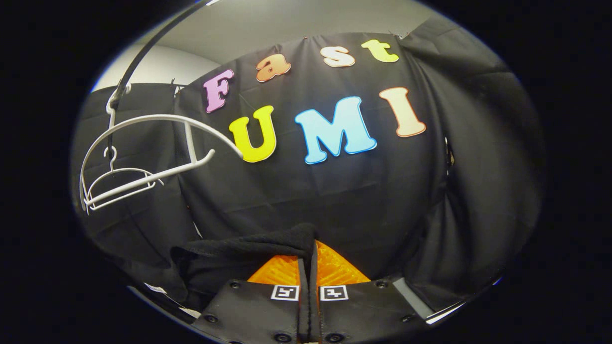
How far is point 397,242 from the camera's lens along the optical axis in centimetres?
70.5

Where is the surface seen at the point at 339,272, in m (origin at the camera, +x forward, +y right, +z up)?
(0.081, 0.021, -0.072)

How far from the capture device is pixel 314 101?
0.730 metres

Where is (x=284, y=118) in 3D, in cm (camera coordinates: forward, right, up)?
(77.3, -11.2, 31.0)

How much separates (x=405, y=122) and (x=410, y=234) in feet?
2.245

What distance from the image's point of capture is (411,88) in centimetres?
58.1

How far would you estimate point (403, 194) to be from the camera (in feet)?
2.128

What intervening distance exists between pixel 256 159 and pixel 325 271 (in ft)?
2.593

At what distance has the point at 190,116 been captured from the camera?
0.860 m

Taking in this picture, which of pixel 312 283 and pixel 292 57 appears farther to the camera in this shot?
pixel 292 57

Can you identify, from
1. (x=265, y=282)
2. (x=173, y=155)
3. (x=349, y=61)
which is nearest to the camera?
(x=265, y=282)

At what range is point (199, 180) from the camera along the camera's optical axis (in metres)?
0.859

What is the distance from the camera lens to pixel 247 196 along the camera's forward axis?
32.84 inches

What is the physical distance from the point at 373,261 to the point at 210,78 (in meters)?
1.801

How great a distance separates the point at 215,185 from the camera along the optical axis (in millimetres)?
861

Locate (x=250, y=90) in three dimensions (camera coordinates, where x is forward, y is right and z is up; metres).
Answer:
(0.804, -0.332, 0.553)

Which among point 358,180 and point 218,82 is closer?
point 358,180

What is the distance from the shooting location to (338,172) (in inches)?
28.71

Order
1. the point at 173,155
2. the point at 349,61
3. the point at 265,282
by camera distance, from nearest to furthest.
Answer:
the point at 265,282
the point at 349,61
the point at 173,155

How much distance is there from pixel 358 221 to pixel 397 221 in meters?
0.213

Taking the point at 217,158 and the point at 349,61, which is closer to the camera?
the point at 349,61

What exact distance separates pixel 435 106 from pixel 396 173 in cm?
44.7

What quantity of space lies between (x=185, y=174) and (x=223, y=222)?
0.440 meters
